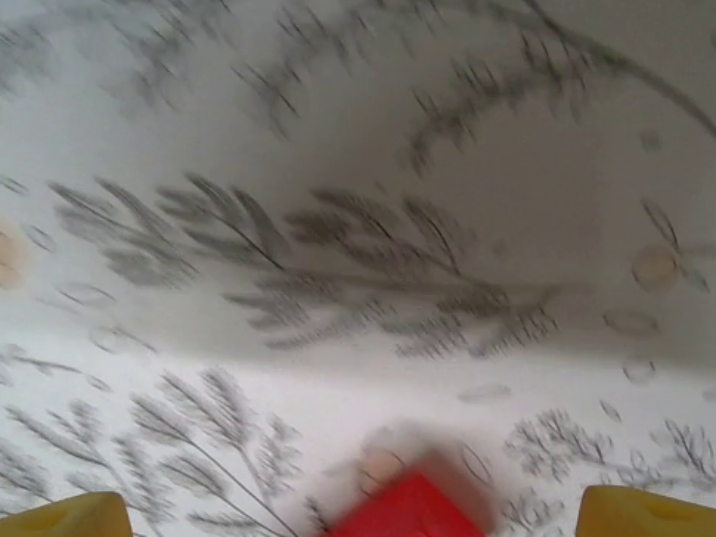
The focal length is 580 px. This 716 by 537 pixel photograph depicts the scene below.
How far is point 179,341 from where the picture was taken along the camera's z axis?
127 millimetres

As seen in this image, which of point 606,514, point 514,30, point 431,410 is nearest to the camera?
point 606,514

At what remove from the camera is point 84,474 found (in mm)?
138

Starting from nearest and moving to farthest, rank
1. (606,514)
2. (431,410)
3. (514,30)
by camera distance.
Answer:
(606,514) < (514,30) < (431,410)

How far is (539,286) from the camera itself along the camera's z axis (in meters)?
0.120

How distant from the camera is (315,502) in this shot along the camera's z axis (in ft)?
0.452

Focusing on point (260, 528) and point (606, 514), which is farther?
point (260, 528)

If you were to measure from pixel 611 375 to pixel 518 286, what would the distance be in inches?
1.17

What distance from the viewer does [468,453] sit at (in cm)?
13.2

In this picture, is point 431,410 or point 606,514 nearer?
point 606,514

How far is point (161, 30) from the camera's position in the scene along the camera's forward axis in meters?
0.109

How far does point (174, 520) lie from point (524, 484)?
0.087m

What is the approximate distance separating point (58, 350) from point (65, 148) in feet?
0.151

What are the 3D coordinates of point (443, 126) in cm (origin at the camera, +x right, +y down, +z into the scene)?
(1.6, -2.7, 11.2)

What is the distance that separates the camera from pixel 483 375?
4.98 inches

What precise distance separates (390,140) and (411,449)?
7.0 cm

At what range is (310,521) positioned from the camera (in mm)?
139

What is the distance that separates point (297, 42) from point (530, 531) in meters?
0.122

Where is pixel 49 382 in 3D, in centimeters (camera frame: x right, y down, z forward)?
(-7.2, 2.7, 13.1)

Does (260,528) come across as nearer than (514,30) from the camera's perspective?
No

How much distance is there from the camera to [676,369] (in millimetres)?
124

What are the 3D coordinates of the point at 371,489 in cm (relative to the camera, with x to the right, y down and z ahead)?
(0.3, 5.3, 13.6)

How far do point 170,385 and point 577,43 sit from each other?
11.0 cm
